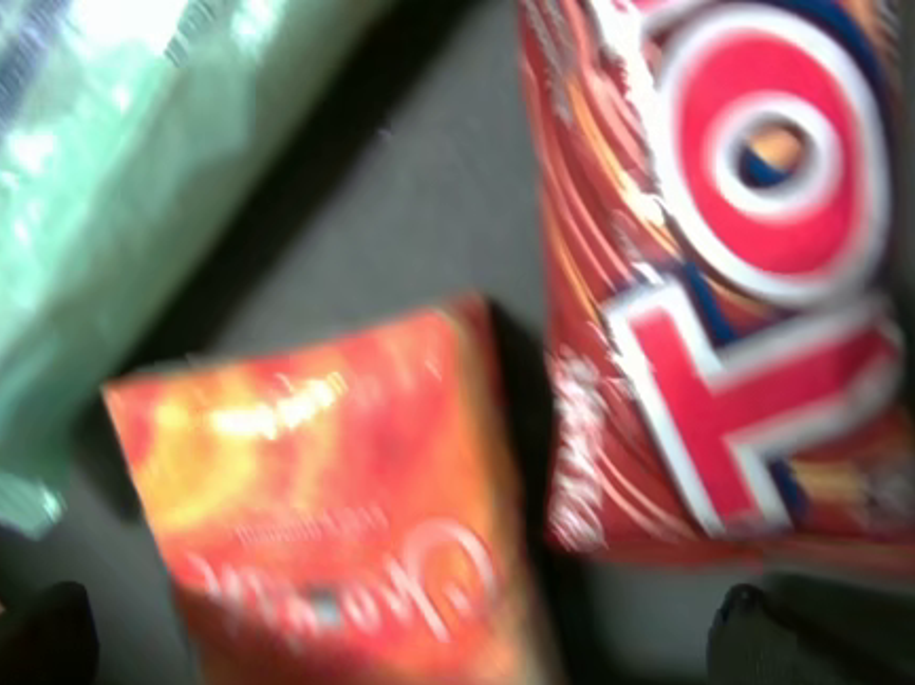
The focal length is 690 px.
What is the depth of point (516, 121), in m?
0.10
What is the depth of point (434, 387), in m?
0.09
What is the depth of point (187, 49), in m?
0.09
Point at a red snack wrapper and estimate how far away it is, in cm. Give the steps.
Position in the image: (322, 466)
Opposite edges: (175, 598), (519, 530)
Span in pixels = sqrt((519 - 175)^2 + (598 - 530)^2) = 351 px
True span: about 4.9 cm
Depth = focal length * true span / span in pixels = 690 * 4.9 / 351 = 9.6 cm
